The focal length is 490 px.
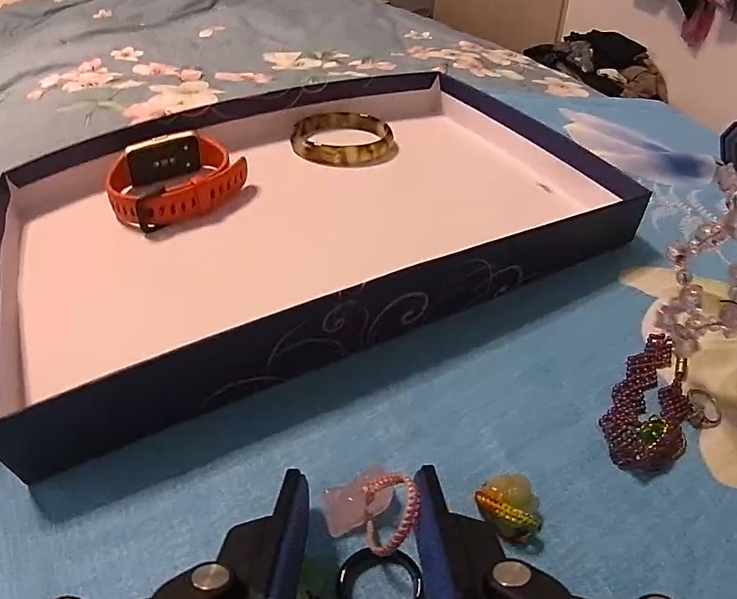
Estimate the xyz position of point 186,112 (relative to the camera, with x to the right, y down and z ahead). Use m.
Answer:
(-0.104, -0.112, 0.258)

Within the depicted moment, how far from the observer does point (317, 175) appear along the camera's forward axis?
0.26 meters

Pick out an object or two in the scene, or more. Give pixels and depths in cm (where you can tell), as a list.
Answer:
- yellow-green charm [509,510]: 11.7 cm
- orange watch [178,183]
- brown marbled bangle [343,139]
- black ring [381,590]
- dark blue tray [273,339]: 14.1 cm
- pink stone [377,510]: 12.5 cm

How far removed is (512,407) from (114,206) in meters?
0.20

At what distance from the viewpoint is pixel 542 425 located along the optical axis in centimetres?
15.0

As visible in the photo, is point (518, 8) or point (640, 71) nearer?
point (640, 71)

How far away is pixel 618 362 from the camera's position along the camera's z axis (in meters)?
0.17

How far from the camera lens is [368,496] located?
127 millimetres

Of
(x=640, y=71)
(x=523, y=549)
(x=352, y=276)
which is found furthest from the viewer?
(x=640, y=71)

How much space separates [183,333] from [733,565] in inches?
8.29

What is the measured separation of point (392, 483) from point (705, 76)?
1770mm

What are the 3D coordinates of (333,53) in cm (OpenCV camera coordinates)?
(-6.1, -45.0, 81.5)

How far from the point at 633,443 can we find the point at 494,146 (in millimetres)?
222

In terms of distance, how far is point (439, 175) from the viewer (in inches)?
10.56

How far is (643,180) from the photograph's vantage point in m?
0.30

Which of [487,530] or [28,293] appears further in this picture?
[28,293]

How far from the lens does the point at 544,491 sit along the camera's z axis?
132mm

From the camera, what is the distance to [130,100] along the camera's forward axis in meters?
0.48
